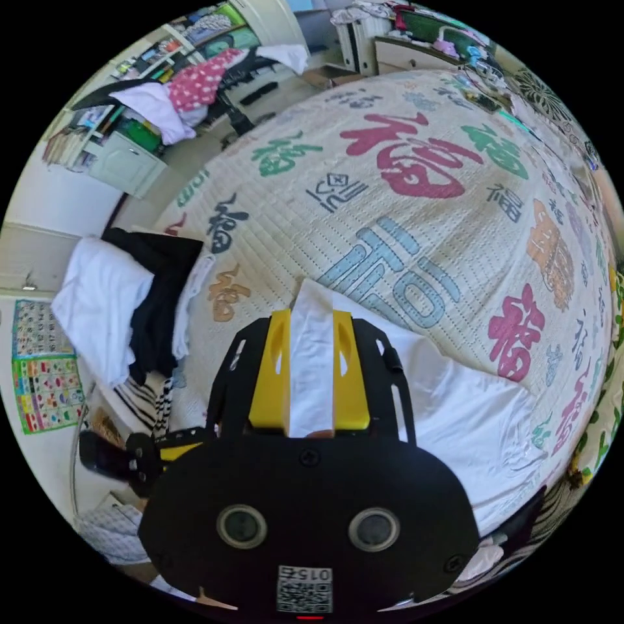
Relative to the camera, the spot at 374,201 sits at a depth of seven inches.
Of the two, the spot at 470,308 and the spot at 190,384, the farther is the spot at 190,384.
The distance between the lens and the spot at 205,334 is eight inches.
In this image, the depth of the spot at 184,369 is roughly eight inches.
